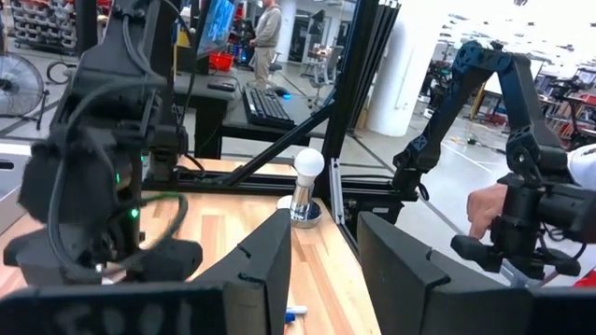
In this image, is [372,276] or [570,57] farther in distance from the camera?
[570,57]

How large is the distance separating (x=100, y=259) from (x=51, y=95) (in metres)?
3.875

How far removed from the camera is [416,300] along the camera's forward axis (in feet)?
0.211

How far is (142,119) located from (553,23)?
5.775 metres

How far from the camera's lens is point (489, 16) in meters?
4.503

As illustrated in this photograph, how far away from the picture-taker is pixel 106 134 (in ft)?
0.859

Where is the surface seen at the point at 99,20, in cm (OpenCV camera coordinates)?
(-55.0, -40.6, 83.9)

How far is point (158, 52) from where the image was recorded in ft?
1.642

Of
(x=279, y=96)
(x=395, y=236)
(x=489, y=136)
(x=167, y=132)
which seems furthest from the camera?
(x=489, y=136)

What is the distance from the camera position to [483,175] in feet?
12.347

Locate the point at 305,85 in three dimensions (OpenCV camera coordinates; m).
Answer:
(0.116, -1.181, 4.365)

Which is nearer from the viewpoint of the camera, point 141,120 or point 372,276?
point 372,276

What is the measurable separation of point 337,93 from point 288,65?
4.320 metres

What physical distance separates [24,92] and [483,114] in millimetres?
6392

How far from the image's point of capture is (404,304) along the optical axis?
0.070 m

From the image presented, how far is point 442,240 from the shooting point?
224.6 centimetres

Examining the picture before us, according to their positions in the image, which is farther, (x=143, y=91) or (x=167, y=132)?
(x=167, y=132)

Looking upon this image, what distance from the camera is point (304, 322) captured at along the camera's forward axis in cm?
40.6

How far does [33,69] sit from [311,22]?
3.386 m

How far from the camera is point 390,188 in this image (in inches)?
32.28

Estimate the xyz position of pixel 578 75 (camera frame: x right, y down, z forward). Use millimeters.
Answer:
(3897, -1284, 4137)

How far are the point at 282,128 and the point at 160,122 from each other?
45.0 centimetres

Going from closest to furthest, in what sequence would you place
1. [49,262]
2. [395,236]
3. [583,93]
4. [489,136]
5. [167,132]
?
[395,236] → [49,262] → [167,132] → [583,93] → [489,136]
